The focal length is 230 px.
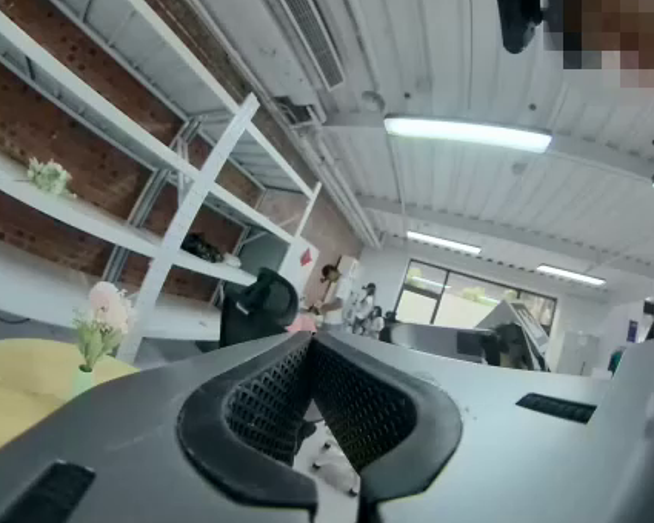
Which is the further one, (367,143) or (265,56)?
(367,143)

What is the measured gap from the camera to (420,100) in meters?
1.65

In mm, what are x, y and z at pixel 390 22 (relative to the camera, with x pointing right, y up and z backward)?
(482, 1579, -1059)

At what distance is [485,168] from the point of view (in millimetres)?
2151

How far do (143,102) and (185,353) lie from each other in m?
1.99

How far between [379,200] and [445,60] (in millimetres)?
2656

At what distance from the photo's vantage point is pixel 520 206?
8.129 ft

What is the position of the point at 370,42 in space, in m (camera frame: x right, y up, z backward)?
(0.336, 1.460, -1.152)

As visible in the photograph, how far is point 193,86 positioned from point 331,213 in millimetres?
2985

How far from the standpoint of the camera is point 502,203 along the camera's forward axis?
2.60m

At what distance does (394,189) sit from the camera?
336.0cm

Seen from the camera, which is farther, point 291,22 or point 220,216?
point 220,216

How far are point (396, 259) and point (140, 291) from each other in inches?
205.54

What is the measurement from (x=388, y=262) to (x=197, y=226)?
4.57m

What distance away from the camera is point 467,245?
11.192 feet

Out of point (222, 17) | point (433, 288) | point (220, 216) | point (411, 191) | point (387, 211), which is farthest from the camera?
point (433, 288)

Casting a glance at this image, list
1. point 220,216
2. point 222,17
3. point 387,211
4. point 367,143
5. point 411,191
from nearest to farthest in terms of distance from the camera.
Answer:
point 222,17, point 220,216, point 367,143, point 411,191, point 387,211

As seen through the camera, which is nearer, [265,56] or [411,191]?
[265,56]

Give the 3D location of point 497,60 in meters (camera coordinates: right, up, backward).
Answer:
(1.214, 1.279, -1.035)

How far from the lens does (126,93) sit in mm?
894

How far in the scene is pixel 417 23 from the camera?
1008mm

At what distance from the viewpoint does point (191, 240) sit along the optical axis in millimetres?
1327

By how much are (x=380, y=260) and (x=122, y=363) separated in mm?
5406
